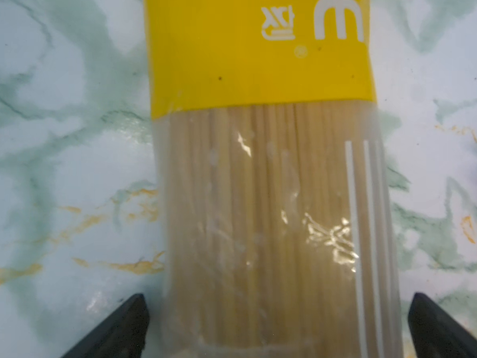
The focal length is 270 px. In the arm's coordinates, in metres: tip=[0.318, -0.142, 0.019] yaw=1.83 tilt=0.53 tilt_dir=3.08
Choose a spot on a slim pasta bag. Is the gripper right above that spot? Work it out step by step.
Slim pasta bag: pixel (282, 324)
Where the gripper would land: (274, 308)
Gap right in the picture ≈ -0.003 m
Gap up in the picture ≈ 0.008 m, after correcting for the viewing angle (in raw pixels, the point is below the landing spot)
Picture right, in the arm's axes = (cos(yaw), sin(yaw)) = (cos(1.83), sin(1.83)) = (-0.256, 0.967)
Picture up, in the arm's axes = (-sin(yaw), cos(yaw)) = (-0.967, -0.256)
Move = gap right × picture right + gap up × picture up = -0.003 × (-0.256, 0.967) + 0.008 × (-0.967, -0.256) = (-0.007, -0.005) m
Target = tip + move = (0.318, -0.142) + (-0.007, -0.005) = (0.311, -0.147) m
Length of the move = √((-0.007)² + (-0.005)²) = 0.009 m
Lined up (within 0.02 m)? 0.009 < 0.02, so yes
